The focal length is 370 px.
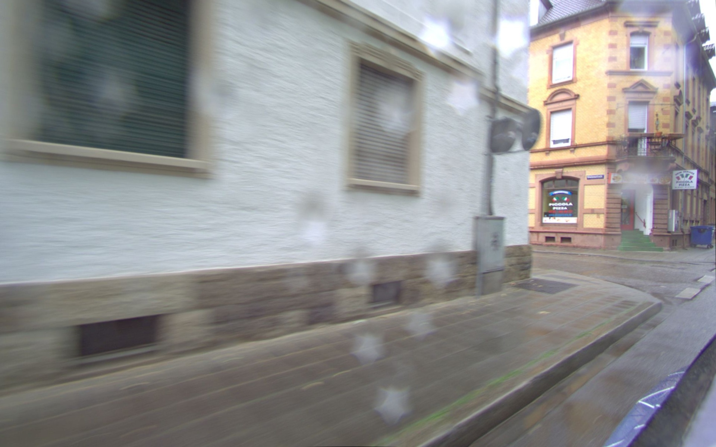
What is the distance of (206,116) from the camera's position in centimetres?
350

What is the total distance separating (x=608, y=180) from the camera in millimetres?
17902

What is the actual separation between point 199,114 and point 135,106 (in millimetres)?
518

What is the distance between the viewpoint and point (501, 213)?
7774 millimetres

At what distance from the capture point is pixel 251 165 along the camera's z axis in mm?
3858

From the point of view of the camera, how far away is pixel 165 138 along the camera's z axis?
3.41m

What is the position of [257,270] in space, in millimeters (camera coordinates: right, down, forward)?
(-1000, 512, 3869)

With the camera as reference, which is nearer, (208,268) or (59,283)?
(59,283)

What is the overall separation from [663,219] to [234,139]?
21325 millimetres

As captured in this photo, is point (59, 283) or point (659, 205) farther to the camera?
point (659, 205)

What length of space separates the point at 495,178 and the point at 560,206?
17.6 meters

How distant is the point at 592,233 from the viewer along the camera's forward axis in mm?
18344

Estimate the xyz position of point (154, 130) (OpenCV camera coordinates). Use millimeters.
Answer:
(-1788, -767, 3337)

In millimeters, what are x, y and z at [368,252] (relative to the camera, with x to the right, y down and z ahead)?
(205, 427, 4908)

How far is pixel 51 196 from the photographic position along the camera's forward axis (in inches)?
111

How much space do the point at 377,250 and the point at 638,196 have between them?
64.7 ft

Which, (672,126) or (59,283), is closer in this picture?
(59,283)

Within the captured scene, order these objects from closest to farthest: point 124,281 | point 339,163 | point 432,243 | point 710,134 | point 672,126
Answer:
point 124,281
point 339,163
point 432,243
point 672,126
point 710,134

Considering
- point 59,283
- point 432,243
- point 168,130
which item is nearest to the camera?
point 59,283

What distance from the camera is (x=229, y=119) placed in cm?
366

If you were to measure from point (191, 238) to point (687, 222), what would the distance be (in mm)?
27104

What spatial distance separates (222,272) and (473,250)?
4.41 metres

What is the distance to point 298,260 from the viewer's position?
13.8 feet
